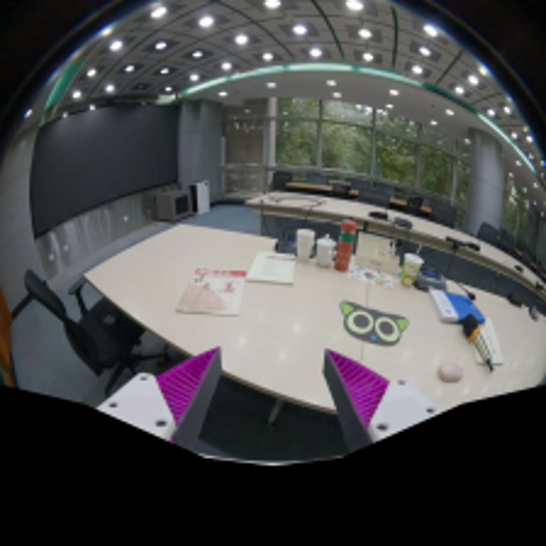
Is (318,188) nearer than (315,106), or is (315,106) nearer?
(318,188)

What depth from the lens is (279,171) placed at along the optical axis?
15.768ft

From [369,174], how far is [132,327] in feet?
18.139

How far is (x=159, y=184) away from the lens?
12.629 ft

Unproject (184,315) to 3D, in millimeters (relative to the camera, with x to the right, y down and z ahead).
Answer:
(-283, 137, 626)

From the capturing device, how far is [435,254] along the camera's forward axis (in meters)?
1.850

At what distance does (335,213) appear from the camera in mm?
1936

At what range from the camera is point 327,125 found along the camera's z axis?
4276 mm

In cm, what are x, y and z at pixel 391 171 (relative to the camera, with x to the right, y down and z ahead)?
(294.5, -251.2, 429.7)

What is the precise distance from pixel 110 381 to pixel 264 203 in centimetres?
213.1

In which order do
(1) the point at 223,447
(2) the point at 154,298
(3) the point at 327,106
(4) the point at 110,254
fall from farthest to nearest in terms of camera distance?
(3) the point at 327,106, (4) the point at 110,254, (1) the point at 223,447, (2) the point at 154,298

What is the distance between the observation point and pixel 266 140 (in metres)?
4.764

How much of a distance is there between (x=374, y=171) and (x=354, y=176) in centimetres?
55.3

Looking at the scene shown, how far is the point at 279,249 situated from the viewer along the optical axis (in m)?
1.048

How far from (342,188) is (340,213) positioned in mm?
1144

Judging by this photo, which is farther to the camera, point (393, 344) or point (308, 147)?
point (308, 147)

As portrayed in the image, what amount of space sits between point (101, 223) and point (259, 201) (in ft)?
10.293

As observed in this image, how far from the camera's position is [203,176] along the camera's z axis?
187.33 inches

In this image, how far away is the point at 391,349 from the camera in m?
0.516

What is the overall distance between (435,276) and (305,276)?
2.121 ft

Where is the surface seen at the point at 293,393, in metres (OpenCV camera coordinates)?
(0.045, 0.268, 0.415)

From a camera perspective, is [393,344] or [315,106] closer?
[393,344]

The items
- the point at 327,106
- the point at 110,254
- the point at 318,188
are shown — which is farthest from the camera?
the point at 327,106
